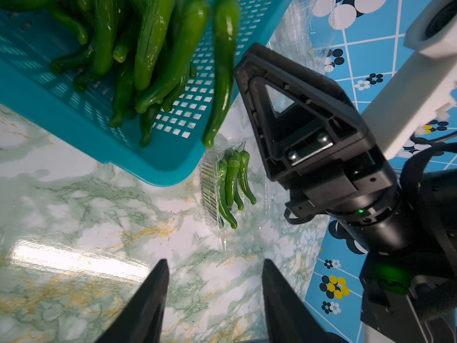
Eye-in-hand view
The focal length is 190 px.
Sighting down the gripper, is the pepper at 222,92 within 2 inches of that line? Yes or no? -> no
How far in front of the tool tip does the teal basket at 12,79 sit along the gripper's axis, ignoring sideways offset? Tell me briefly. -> About 1.6 inches.
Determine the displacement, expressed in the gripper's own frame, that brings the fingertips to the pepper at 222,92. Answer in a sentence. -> It's 0.4 inches right, 2.6 inches up and 3.4 inches forward in the gripper's frame.
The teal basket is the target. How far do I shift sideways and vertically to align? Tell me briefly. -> The move is 3.9 inches left and 3.1 inches up.
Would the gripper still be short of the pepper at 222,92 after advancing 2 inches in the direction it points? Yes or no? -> yes
